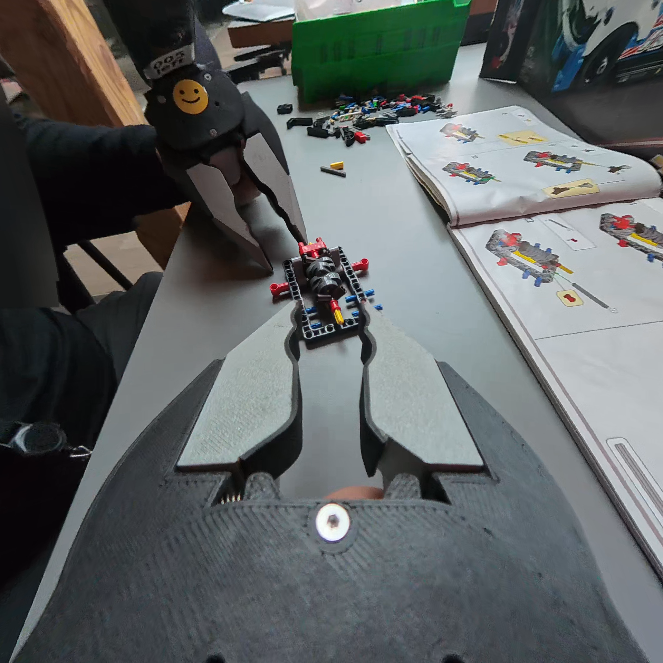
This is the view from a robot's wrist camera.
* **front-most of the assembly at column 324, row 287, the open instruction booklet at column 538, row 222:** the assembly
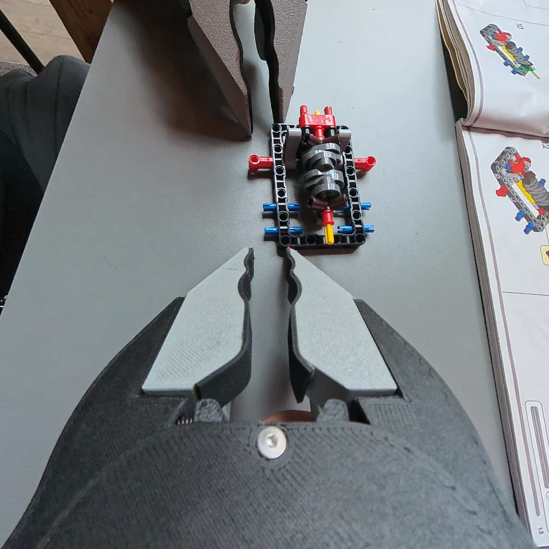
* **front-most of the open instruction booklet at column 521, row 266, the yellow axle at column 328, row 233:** the yellow axle
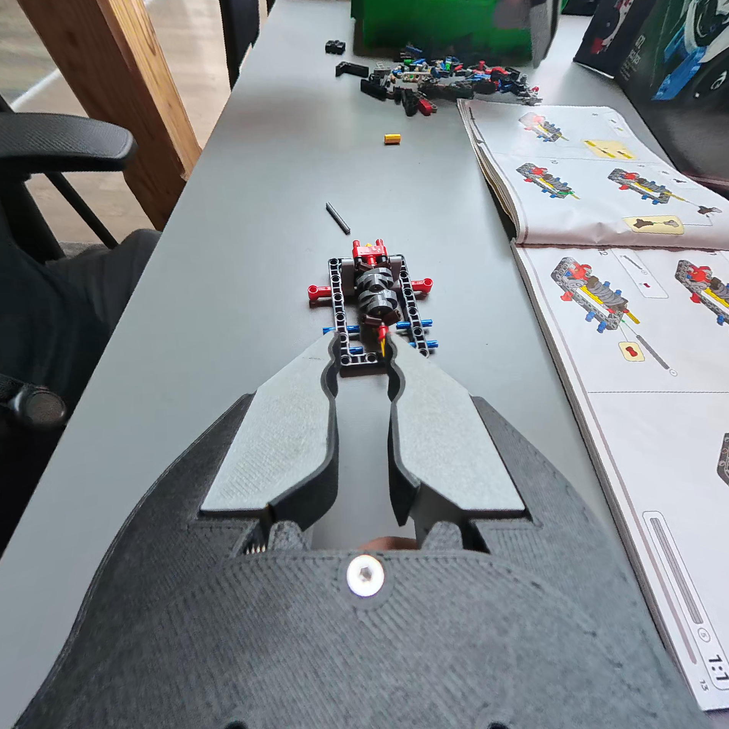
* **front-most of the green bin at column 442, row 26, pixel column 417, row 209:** pixel column 417, row 209
